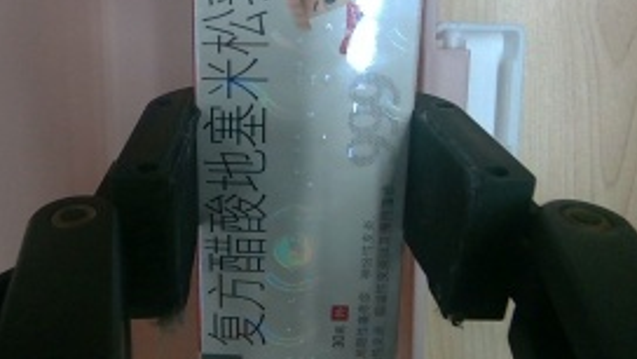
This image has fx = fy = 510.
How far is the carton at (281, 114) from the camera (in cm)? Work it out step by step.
Real span: about 3.9 cm
Endpoints: (193, 114), (411, 114)
Span in pixels = 411 - 193 = 218 px
Depth = focal length * real span / span in pixels = 510 * 3.9 / 218 = 9.1 cm
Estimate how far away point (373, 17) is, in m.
0.087
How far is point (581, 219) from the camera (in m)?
0.069
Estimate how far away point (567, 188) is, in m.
0.246
